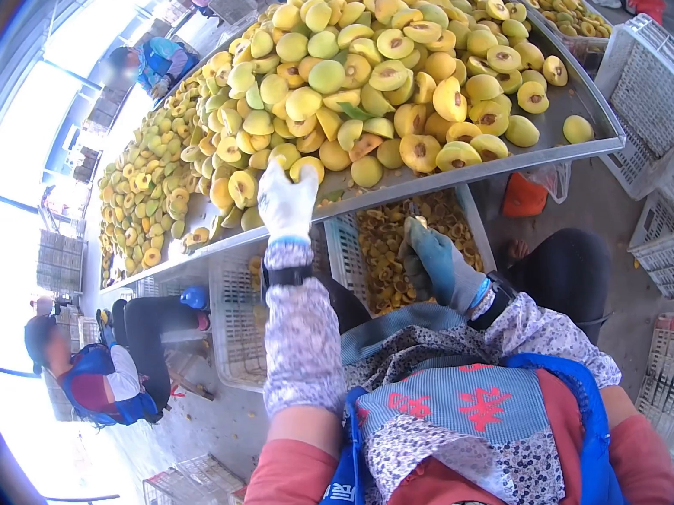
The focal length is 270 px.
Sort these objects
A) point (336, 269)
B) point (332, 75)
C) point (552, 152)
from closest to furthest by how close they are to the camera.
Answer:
point (552, 152) → point (332, 75) → point (336, 269)

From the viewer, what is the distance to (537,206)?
0.51m

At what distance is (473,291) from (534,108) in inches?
13.53

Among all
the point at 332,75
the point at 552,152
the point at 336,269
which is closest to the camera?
the point at 552,152

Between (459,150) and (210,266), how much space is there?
787 millimetres

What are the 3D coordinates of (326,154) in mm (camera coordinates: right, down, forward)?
(-21, -183, 472)

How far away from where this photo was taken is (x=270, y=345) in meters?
0.32

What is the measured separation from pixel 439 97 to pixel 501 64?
157 mm

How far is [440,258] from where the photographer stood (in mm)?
311

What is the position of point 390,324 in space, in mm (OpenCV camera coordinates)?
(94, 129, 455)

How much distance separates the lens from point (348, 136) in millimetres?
414

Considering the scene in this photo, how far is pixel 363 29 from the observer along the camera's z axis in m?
0.34

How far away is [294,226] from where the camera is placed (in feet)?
1.18

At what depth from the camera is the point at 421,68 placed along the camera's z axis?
0.37 m

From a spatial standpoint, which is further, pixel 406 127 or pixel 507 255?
pixel 507 255

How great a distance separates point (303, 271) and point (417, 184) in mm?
206

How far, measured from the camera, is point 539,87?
0.940ft

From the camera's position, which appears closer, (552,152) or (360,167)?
(552,152)

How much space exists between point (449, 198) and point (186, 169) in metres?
0.80

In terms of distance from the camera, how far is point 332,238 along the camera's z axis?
0.62 meters

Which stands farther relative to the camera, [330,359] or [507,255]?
[507,255]

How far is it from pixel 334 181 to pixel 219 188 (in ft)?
0.84

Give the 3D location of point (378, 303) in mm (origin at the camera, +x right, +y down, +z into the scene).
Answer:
(104, 130, 660)
